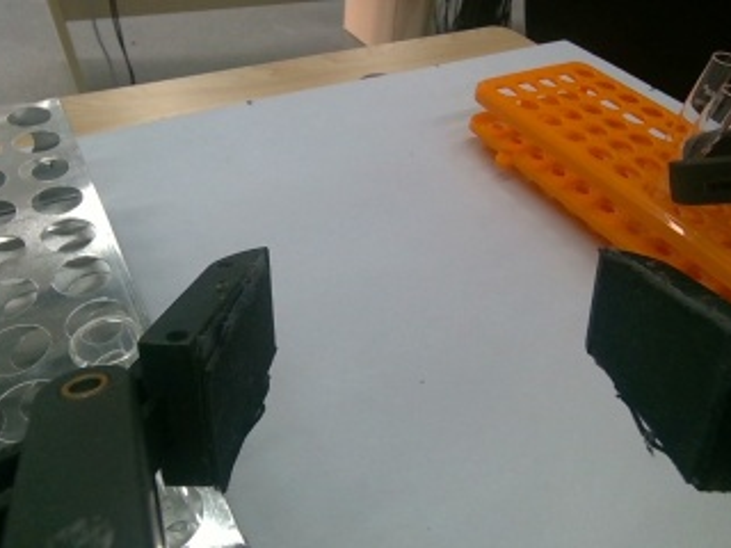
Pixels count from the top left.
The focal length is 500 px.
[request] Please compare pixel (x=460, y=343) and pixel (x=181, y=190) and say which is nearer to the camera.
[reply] Pixel (x=460, y=343) is nearer the lens.
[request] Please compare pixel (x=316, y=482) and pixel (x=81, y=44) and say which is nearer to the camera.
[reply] Pixel (x=316, y=482) is nearer the lens.
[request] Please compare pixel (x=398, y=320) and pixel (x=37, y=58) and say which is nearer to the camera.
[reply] Pixel (x=398, y=320) is nearer the lens.
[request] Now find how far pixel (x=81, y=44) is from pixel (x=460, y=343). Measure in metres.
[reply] The distance is about 1.575 m.
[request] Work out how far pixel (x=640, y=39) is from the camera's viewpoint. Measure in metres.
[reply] Close to 1.055 m.
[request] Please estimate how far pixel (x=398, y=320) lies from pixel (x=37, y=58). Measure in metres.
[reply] My estimate is 2.102 m.
